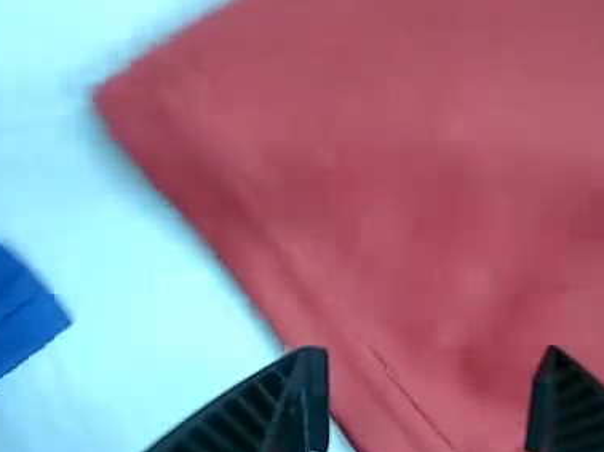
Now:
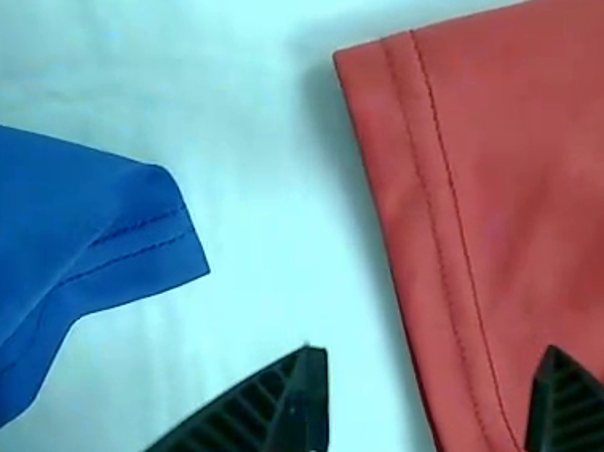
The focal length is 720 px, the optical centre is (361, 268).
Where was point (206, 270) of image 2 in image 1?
[69, 323]
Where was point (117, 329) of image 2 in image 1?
[20, 391]
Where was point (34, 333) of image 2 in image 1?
out of view
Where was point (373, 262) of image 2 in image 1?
[227, 271]
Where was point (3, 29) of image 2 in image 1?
out of view
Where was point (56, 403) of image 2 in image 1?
out of view
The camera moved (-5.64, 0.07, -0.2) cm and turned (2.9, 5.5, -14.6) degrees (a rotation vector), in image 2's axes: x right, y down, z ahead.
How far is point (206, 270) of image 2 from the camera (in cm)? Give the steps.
Match in image 1: (69, 323)
Lens distortion: small
With the camera's turn undone = (69, 323) rotated by (-2.9, -5.5, 14.6) degrees = (-25, 275)
Shift in x = -25 - 206 = -231 px
Pixels from centre = -25 - 361 = -386 px
Depth = (focal length * move right - pixels from centre * move ahead) / shift = (720 * (-5.64) - (-386) * (-0.2)) / (-231) = (-4060.8 - 77.2) / (-231) = -4138 / (-231) = 17.9 cm
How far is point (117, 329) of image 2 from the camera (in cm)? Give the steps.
Match in image 1: (20, 391)
Lens distortion: small
With the camera's turn undone = (20, 391) rotated by (-2.9, -5.5, 14.6) degrees = (-98, 331)
Shift in x = -98 - 117 = -215 px
Pixels from centre = -98 - 361 = -459 px
Depth = (focal length * move right - pixels from centre * move ahead) / shift = (720 * (-5.64) - (-459) * (-0.2)) / (-215) = (-4060.8 - 91.8) / (-215) = -4152.6 / (-215) = 19.3 cm
